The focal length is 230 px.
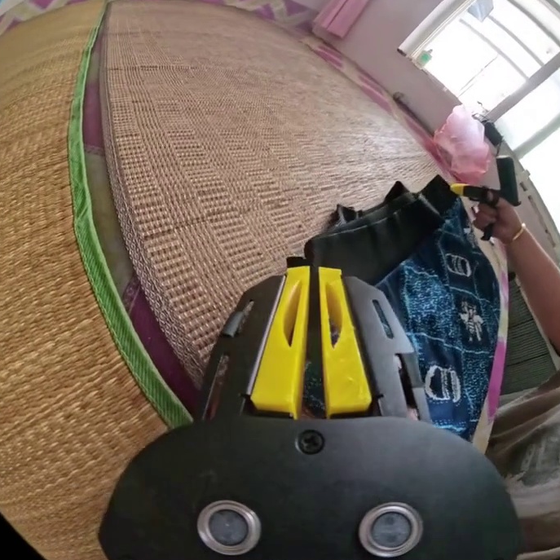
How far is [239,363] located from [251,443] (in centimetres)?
3.0

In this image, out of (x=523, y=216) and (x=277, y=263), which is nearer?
(x=277, y=263)

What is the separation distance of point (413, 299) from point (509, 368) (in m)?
2.040

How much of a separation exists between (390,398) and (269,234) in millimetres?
199

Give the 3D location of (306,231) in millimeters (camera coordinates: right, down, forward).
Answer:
(29, -55, 257)

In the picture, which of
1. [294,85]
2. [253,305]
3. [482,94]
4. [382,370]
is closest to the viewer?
[382,370]

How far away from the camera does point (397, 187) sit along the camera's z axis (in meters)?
0.366

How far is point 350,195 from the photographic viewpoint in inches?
13.05

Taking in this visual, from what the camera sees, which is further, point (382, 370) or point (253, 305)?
point (253, 305)

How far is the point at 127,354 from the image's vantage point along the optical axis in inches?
5.43

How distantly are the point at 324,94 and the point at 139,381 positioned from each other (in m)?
0.719

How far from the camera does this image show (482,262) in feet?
1.235

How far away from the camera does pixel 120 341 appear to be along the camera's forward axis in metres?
0.139

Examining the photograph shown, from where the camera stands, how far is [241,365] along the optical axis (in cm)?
7.6

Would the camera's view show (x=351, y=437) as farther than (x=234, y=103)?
No

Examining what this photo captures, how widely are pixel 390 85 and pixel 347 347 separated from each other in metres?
1.846

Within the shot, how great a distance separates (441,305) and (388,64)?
1779 millimetres

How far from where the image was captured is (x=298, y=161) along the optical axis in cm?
30.9

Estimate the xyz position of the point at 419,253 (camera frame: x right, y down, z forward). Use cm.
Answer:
(21.2, -4.0, 30.6)

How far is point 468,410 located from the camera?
0.719 feet

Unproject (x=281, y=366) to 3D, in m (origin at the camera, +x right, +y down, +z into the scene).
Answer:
(0.000, 0.029, 0.075)

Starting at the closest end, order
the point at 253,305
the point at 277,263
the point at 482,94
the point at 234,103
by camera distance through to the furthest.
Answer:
the point at 253,305, the point at 277,263, the point at 234,103, the point at 482,94

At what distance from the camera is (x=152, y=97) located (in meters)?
0.234
